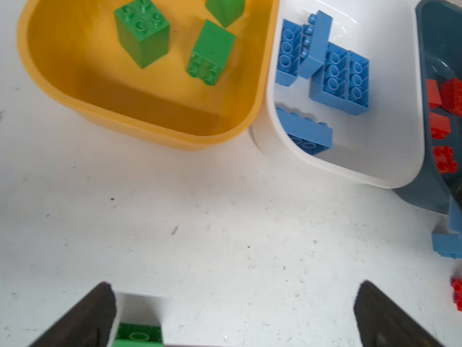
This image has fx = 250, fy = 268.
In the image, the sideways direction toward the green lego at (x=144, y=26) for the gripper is left.
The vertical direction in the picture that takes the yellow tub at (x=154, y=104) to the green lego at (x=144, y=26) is up.
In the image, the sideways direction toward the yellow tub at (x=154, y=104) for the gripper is left.
